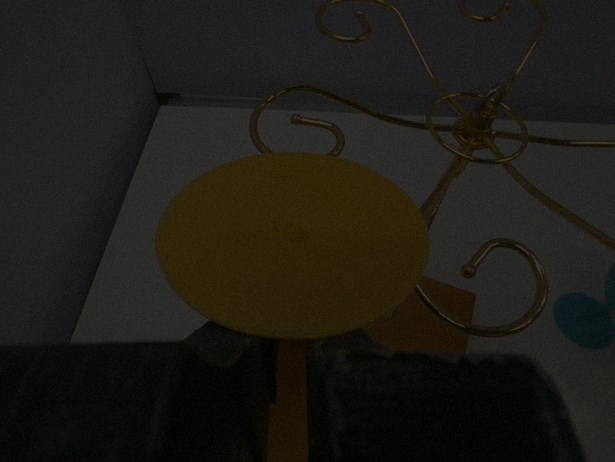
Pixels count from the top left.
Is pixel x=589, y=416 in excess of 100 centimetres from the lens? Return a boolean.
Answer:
False
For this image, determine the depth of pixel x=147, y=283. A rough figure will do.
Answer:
About 51 centimetres.
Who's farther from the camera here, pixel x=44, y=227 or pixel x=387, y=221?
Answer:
Pixel x=44, y=227.
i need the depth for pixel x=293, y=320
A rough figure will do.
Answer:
About 8 centimetres.
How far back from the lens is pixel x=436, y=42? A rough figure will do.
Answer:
About 60 centimetres.
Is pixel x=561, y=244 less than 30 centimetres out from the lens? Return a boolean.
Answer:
False
